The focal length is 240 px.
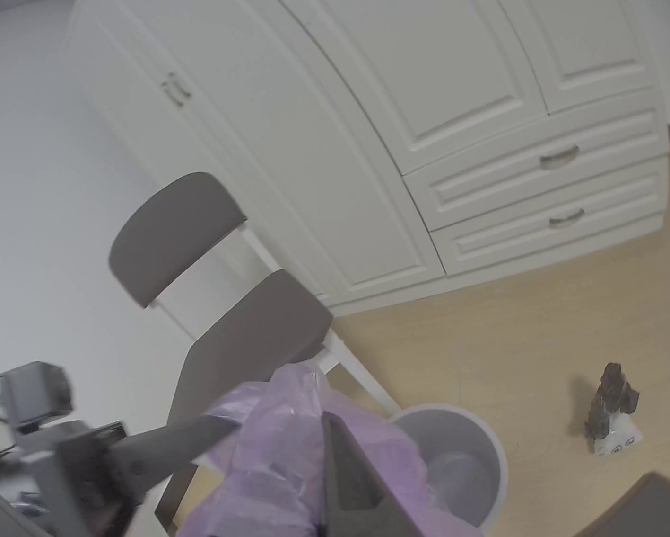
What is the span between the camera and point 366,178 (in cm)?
65.7

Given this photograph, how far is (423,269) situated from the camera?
79.8cm

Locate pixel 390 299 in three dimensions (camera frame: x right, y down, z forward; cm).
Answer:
(21.3, 11.6, 92.8)

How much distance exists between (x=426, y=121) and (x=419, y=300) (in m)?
0.60

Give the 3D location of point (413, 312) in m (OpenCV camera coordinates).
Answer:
(0.288, 0.154, 0.864)

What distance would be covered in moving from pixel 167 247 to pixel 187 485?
3.245 feet

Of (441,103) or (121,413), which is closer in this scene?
(441,103)

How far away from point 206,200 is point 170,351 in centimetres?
72.8

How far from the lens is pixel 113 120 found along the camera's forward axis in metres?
0.66

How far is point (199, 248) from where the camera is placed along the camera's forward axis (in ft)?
1.87

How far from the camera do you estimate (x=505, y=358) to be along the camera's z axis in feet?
1.78

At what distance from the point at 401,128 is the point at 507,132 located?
254 millimetres

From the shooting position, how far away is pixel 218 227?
580 millimetres

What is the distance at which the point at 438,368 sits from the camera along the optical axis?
63.9 centimetres

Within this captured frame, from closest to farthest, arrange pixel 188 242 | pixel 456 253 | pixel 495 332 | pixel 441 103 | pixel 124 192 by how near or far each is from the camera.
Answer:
pixel 441 103 → pixel 188 242 → pixel 495 332 → pixel 456 253 → pixel 124 192

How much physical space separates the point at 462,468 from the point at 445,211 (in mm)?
626

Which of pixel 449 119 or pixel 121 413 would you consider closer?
pixel 449 119

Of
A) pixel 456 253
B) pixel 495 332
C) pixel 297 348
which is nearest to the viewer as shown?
pixel 297 348

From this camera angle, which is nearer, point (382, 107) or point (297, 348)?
point (297, 348)

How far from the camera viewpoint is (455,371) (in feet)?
1.97

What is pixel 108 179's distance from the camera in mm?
823

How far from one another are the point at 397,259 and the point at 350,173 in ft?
1.03

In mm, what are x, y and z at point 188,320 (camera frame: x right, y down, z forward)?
(-672, 233, 996)
